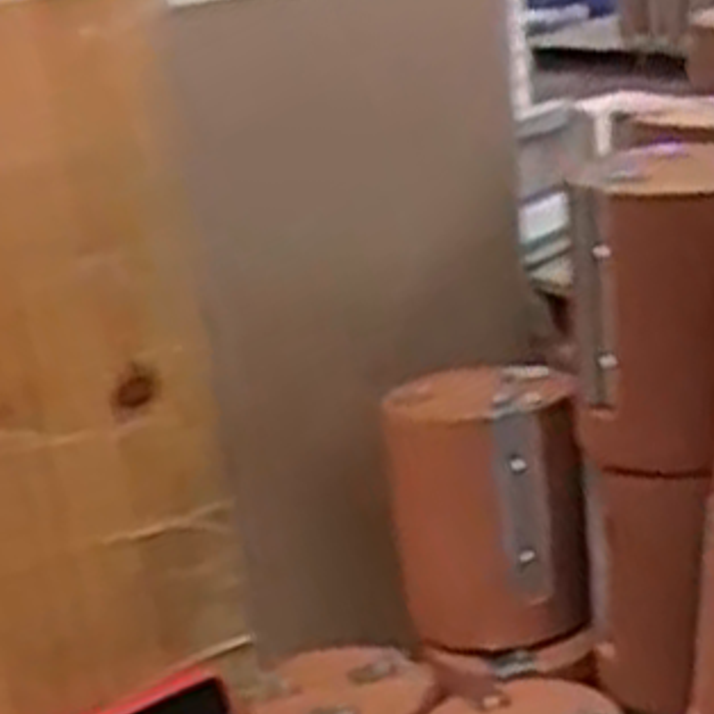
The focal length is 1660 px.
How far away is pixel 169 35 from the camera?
69.4 cm

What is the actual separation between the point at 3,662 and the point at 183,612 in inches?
3.42

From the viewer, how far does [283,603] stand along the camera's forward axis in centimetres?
81.1

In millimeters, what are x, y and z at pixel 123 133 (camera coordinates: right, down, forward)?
(-96, -92, 710)

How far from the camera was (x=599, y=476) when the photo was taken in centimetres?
59.6

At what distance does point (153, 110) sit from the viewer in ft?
2.329

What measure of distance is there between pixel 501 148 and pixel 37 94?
26.1 cm

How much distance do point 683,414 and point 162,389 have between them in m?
0.250

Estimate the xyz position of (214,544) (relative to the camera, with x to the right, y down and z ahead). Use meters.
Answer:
(-0.064, 0.085, 0.753)

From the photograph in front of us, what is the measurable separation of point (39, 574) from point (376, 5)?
0.290 m

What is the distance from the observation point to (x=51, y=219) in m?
0.690

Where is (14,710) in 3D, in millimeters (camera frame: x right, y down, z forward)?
(-145, 150, 706)

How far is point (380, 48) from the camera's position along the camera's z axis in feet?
2.523

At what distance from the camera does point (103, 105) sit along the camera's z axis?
69.1 centimetres

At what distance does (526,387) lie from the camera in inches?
26.81

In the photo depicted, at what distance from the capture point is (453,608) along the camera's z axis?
69.7cm

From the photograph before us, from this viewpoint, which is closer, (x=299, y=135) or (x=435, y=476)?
(x=435, y=476)

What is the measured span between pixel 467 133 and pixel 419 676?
0.287 m

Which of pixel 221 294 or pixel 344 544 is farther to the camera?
pixel 344 544

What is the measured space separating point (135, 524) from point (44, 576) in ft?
0.149
